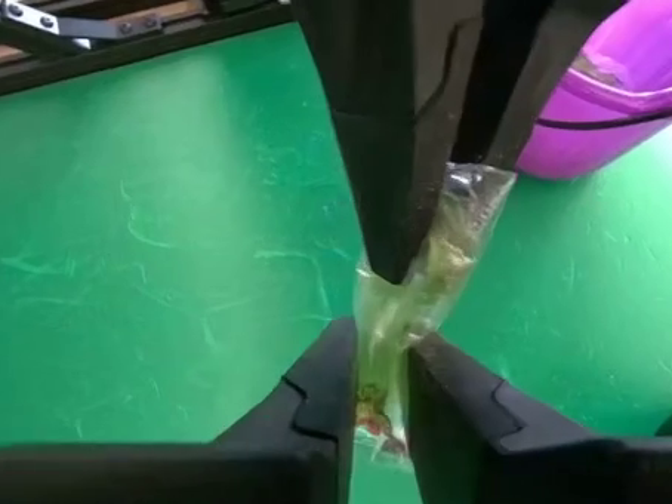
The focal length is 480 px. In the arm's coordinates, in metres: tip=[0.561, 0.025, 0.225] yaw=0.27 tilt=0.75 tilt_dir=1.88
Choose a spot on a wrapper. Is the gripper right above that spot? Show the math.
Wrapper: pixel (384, 340)
Where the gripper would land: (386, 346)
Gap right in the image ≈ -0.001 m
Gap up in the image ≈ 0.001 m
Image right, in the arm's axes = (cos(yaw), sin(yaw)) = (cos(0.27), sin(0.27)) = (0.964, 0.267)
Image up, in the arm's axes = (-sin(yaw), cos(yaw)) = (-0.267, 0.964)
Move = gap right * image right + gap up * image up = -0.001 * (0.964, 0.267) + 0.001 * (-0.267, 0.964) = (-0.001, 0.001) m
New position = tip + move = (0.561, 0.025) + (-0.001, 0.001) = (0.560, 0.026) m
Distance to move = sqrt((-0.001)^2 + 0.001^2) = 0.001 m
Lined up (within 0.02 m)? 0.001 < 0.02, so yes
